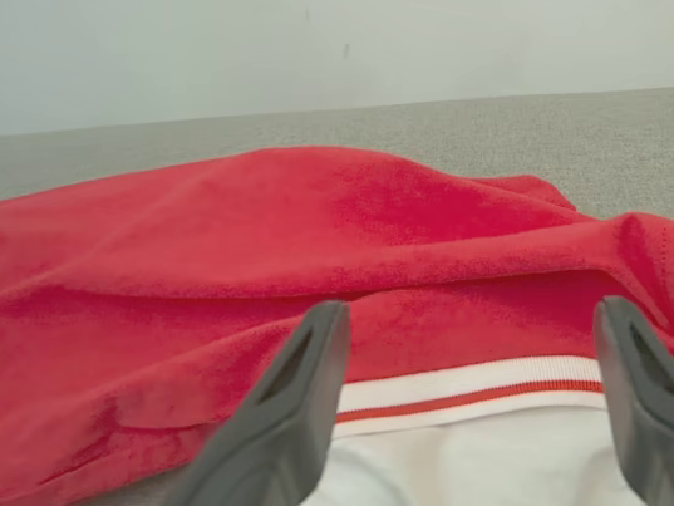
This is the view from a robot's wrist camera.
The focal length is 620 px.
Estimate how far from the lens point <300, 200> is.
269 millimeters from the camera.
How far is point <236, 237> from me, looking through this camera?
Looks like 264 millimeters.
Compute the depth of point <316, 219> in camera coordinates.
I'd estimate 260 millimeters.
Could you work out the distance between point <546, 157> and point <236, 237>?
About 193 millimeters, straight-line.
